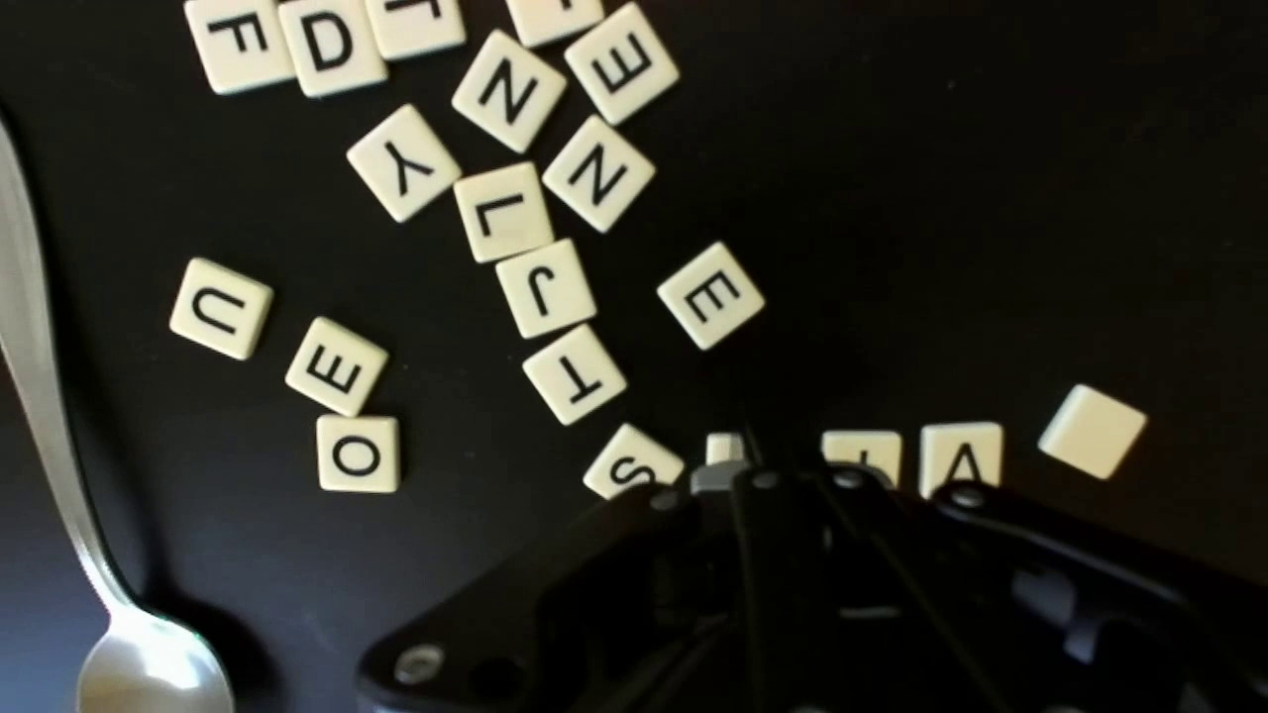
Can I get the width of the blank tile?
2.1 centimeters

Depth estimate for the blank tile, please.
18.0 centimeters

